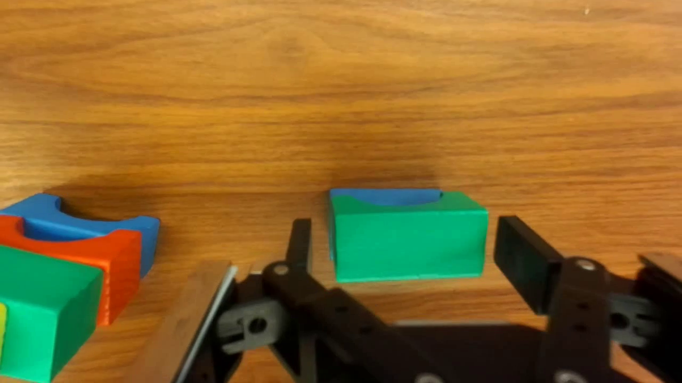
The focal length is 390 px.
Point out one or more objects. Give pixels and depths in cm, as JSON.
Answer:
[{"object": "green block", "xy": [409, 247], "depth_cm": 15.6}, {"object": "blue block", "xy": [394, 197], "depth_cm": 18.4}]

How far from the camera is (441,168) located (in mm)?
196

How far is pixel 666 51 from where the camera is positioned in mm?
185

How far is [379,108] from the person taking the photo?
0.19m

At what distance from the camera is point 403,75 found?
184 mm

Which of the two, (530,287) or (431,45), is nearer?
(530,287)

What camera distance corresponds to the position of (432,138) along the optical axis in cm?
19.2

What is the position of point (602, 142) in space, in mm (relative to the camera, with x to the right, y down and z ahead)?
(131, -25, 196)

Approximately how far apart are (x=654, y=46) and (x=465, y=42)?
90 mm

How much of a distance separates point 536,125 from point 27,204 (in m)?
0.24

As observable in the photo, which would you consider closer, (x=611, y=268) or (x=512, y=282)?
(x=512, y=282)

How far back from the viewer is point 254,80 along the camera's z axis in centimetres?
18.2

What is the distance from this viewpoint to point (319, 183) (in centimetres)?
19.5

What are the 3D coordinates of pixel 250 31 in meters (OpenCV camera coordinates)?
(-0.041, -0.073, 0.176)

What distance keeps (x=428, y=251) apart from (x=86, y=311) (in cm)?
12.7

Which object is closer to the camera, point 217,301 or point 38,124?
point 217,301

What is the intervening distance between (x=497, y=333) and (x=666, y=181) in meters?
0.17

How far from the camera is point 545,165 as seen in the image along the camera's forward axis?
0.20 meters
